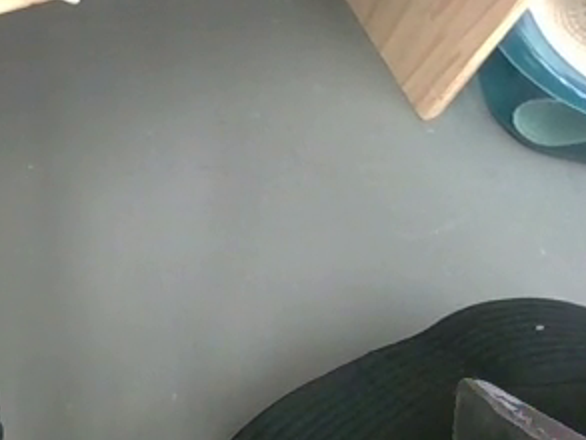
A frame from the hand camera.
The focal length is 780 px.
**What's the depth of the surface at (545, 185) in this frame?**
50.9 centimeters

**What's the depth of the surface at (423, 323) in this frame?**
44.2 centimeters

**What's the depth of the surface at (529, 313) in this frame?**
32.5 centimeters

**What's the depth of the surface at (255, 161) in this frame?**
45.8 centimeters

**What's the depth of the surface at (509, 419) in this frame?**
12.2 centimeters

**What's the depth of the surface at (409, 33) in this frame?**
48.8 centimeters

